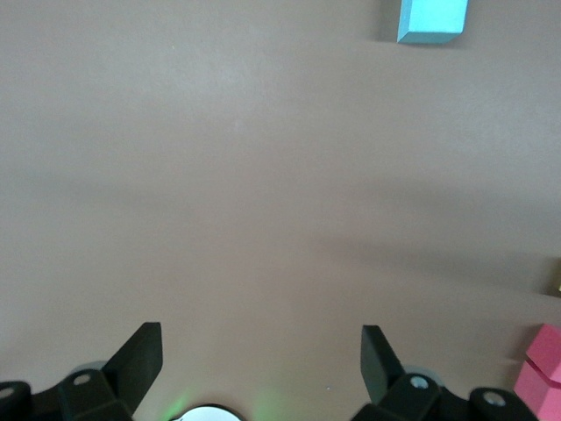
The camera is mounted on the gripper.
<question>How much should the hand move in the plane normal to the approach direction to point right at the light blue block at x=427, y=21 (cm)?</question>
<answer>Move 17.5 cm right and 26.3 cm up.</answer>
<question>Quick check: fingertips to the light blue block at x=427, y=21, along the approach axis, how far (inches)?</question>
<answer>9.7 in ahead.</answer>
